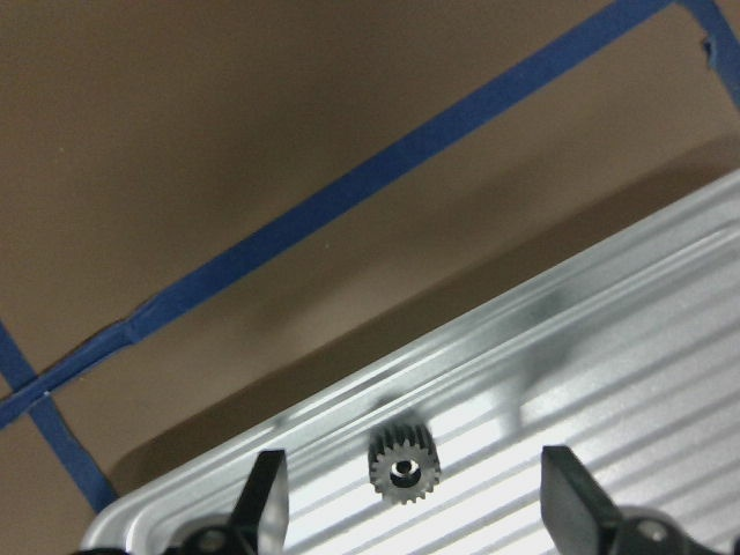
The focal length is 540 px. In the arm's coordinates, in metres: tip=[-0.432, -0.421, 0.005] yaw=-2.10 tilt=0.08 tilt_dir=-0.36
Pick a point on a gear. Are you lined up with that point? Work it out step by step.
Gear: at (401, 457)
Spot straight below the gripper: (411, 471)
Offset right in the picture: about -0.003 m
Offset up in the picture: about 0.005 m
Picture right, in the arm's axes = (cos(yaw), sin(yaw)) = (cos(-2.10), sin(-2.10)) = (-0.505, -0.863)
Picture up, in the arm's axes = (-sin(yaw), cos(yaw)) = (0.863, -0.505)
Move = offset right * picture right + offset up * picture up = -0.003 * (-0.505, -0.863) + 0.005 * (0.863, -0.505) = (0.006, 0.000) m
Target = tip + move = (-0.432, -0.421) + (0.006, 0.000) = (-0.426, -0.421) m
Length of the move = sqrt(0.006^2 + 0.000^2) = 0.006 m
Lined up (within 0.02 m)? 0.006 < 0.02, so yes
